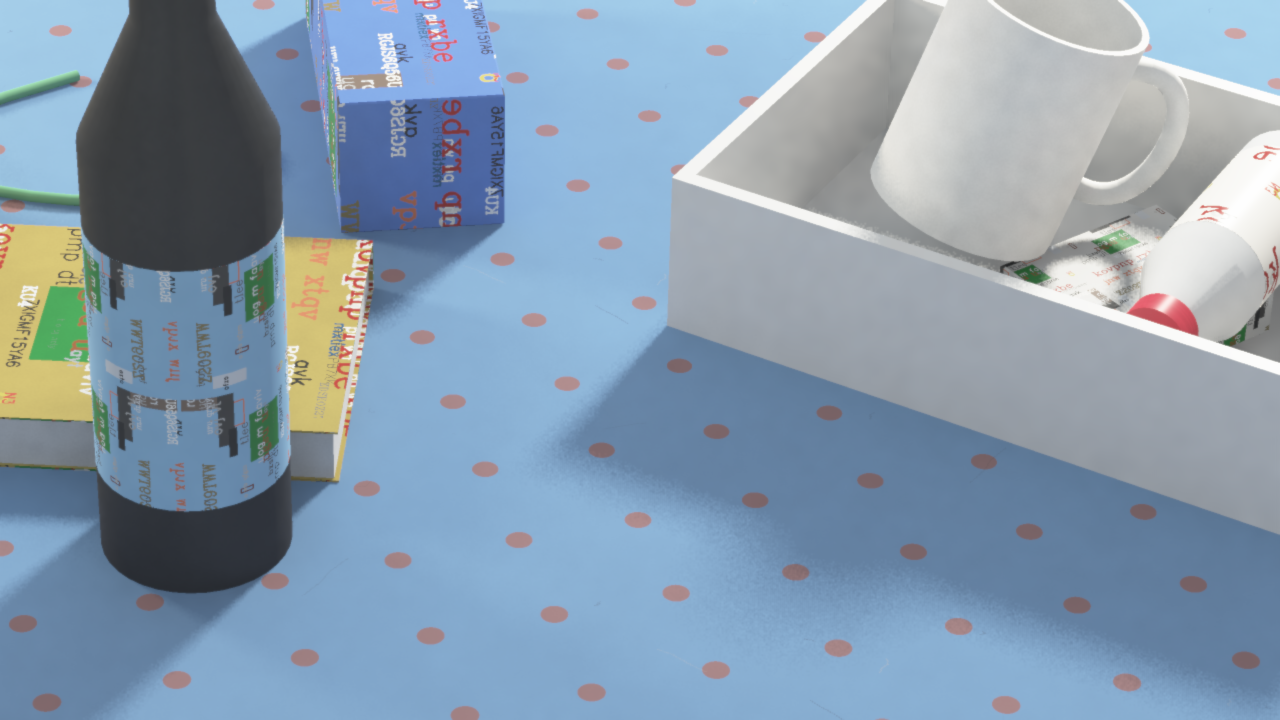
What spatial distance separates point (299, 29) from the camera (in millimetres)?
1938

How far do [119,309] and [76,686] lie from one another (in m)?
0.145

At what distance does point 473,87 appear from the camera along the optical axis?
1766 mm

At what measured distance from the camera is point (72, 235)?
173.7 cm

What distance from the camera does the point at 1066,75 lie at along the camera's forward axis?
1670 millimetres

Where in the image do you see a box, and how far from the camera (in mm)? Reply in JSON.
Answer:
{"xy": [410, 112], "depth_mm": 1759}

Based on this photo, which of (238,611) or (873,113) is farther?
(873,113)

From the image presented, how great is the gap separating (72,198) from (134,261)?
319 millimetres

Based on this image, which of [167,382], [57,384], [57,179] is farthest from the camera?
[57,179]

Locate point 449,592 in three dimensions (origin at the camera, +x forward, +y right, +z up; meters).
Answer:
(1.578, -0.075, -0.091)

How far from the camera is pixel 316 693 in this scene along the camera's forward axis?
1525 mm

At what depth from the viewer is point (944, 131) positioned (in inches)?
66.72

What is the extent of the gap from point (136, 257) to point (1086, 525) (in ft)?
1.326

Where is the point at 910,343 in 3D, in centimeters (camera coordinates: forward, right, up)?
(167.2, 11.2, 0.7)

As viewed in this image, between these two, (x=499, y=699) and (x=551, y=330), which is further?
(x=551, y=330)

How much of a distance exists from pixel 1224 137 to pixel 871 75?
166 mm

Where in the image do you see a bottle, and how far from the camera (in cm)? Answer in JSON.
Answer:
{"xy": [1219, 250], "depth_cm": 165.7}

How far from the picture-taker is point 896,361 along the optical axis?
5.513ft

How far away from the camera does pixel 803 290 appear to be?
5.535ft
